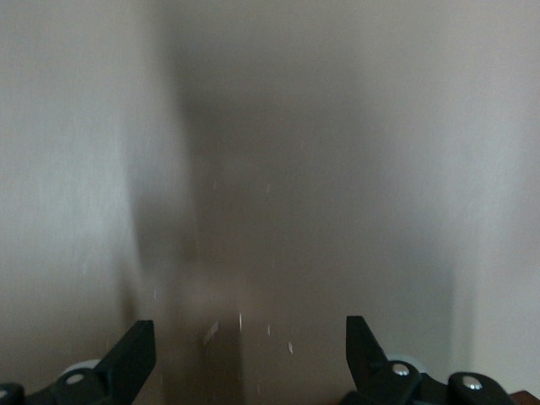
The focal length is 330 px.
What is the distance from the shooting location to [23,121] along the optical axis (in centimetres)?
18.3

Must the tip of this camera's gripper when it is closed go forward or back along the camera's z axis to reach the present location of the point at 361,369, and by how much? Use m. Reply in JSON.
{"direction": "back", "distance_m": 0.041}

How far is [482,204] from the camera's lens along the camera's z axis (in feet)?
0.907

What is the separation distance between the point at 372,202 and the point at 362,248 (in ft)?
0.122

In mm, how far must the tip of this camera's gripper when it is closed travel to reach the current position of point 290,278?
84

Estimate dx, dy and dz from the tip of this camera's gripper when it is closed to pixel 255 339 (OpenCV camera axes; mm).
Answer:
(-3, 38, 82)

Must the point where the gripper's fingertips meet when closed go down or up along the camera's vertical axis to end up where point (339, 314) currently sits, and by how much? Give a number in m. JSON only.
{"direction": "down", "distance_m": 0.024}

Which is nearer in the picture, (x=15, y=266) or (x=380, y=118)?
(x=15, y=266)

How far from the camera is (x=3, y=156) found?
18.4 cm

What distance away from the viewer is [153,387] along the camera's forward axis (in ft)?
0.763

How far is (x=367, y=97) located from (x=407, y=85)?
33 millimetres

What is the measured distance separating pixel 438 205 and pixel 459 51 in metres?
0.118

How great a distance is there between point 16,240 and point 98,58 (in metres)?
0.118

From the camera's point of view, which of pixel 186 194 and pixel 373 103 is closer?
pixel 186 194

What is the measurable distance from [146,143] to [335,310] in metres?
0.186

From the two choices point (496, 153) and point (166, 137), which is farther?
point (496, 153)

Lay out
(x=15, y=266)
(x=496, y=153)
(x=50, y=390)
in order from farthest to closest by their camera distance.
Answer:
(x=496, y=153) > (x=15, y=266) > (x=50, y=390)

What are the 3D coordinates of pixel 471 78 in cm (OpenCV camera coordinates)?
(15.4, -9.9, 25.1)

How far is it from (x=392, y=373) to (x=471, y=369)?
27.6cm

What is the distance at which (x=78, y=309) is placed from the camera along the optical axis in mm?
209

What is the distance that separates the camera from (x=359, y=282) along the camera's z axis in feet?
0.854

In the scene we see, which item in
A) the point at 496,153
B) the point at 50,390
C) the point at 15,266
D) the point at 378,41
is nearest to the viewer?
the point at 50,390

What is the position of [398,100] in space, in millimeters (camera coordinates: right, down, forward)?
(93, -78, 239)

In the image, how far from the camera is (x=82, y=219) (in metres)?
0.200

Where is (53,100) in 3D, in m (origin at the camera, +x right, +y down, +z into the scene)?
(-0.125, -0.060, 0.185)

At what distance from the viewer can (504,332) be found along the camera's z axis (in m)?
0.312

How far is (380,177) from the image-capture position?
24.7 cm
